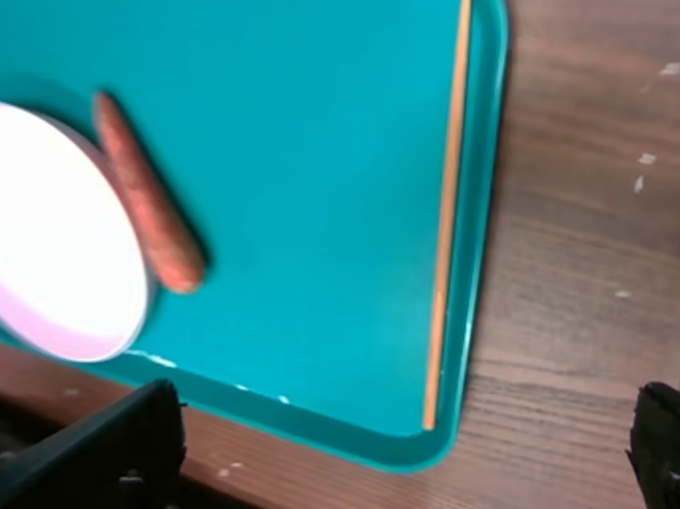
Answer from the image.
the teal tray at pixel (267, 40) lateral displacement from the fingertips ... left by 7.2 cm
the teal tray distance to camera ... 26.5 cm
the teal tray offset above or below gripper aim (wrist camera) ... up by 4.5 cm
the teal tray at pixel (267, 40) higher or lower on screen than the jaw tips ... higher
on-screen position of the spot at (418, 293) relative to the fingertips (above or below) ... above
